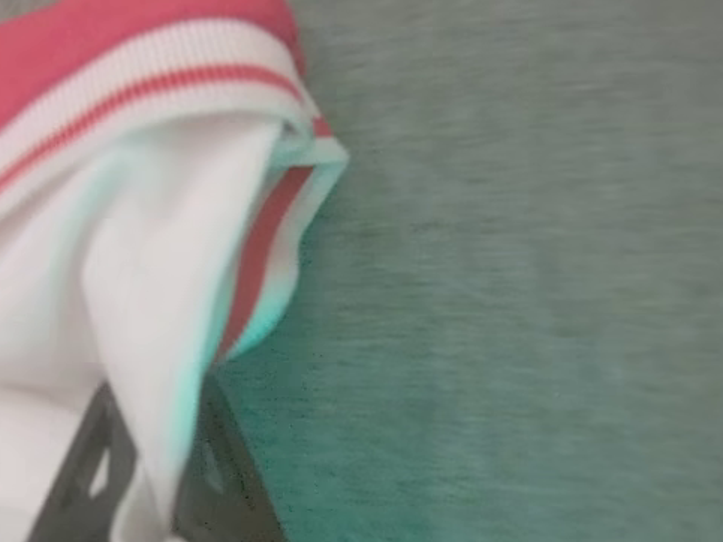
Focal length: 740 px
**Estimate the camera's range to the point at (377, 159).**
13.8 centimeters from the camera.

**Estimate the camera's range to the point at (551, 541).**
13.4 centimeters from the camera.

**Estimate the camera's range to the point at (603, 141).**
14.1 centimeters from the camera.

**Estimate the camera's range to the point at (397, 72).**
14.0 centimeters from the camera.

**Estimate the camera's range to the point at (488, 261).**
13.7 centimeters from the camera.

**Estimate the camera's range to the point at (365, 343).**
13.4 centimeters from the camera.

